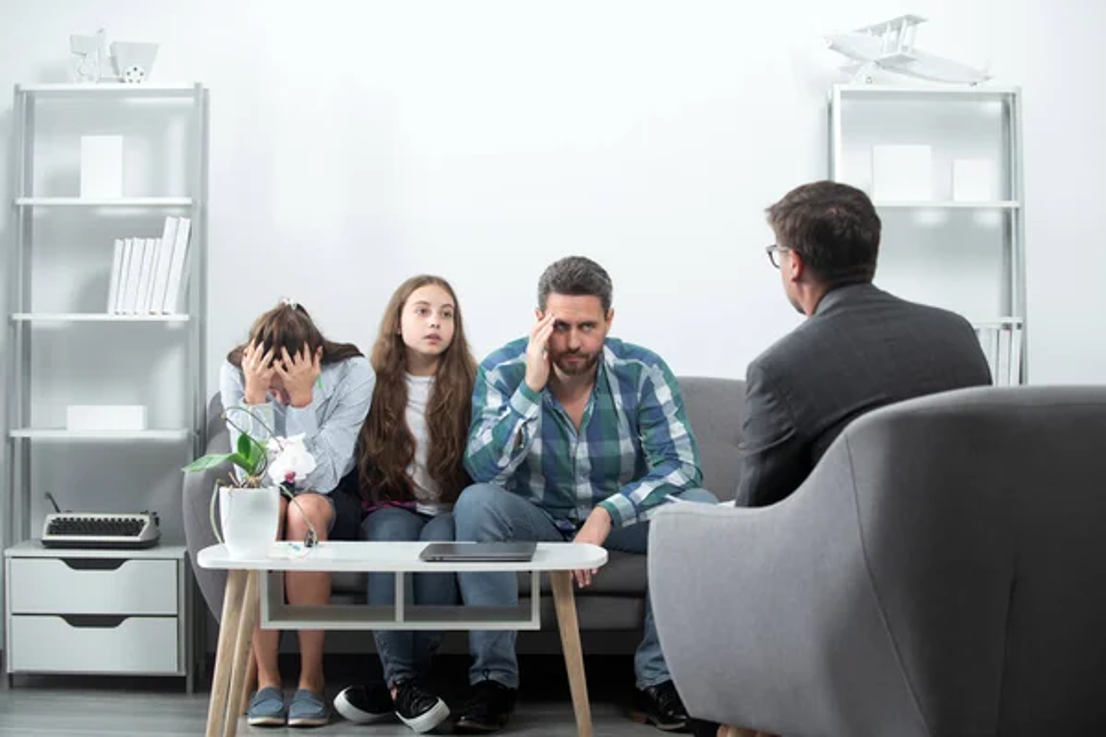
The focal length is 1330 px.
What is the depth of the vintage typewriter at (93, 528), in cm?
380.1
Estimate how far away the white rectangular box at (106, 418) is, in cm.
393.0
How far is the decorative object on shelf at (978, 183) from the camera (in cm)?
416.0
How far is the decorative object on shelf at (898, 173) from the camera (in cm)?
412.5
